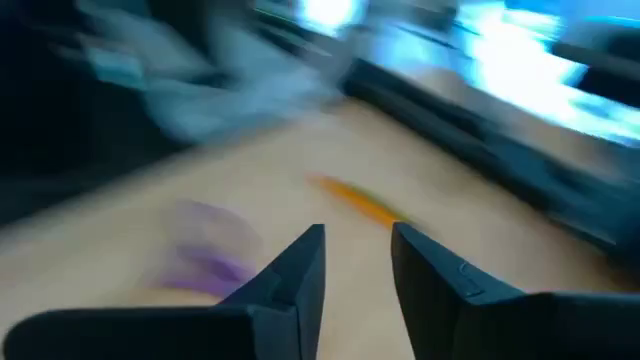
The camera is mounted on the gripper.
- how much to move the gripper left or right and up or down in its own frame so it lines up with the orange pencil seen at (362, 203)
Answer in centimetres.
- Right: 2.7 cm, down: 7.6 cm.
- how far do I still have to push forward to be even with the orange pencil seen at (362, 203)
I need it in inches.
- About 7.7 in.
